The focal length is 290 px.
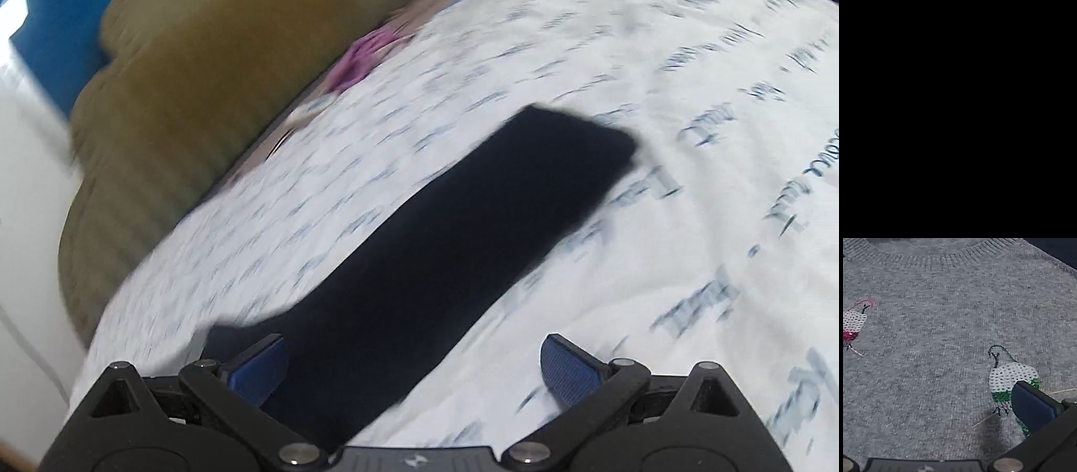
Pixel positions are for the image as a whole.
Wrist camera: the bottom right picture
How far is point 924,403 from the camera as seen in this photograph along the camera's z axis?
0.19 meters

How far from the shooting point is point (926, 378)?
0.20 m

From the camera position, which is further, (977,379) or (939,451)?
(977,379)

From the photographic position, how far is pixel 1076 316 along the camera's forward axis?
0.730ft

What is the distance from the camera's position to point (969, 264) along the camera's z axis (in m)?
0.26

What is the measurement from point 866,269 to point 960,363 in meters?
0.14

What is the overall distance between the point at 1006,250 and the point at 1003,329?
0.319 ft

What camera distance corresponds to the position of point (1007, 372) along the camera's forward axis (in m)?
0.20

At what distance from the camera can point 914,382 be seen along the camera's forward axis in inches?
7.84

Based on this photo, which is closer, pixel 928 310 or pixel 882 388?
pixel 882 388

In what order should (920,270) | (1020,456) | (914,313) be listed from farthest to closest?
(920,270) > (914,313) > (1020,456)

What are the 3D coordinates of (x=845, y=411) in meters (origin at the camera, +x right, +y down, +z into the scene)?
(-0.076, 0.040, 0.187)

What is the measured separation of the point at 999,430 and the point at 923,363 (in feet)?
0.23

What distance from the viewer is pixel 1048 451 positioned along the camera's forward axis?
0.07 metres

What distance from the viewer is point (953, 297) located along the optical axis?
240 millimetres

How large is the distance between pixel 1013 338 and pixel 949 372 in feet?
0.18

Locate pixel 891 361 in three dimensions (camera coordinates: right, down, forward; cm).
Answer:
(-4.9, 0.5, 20.8)
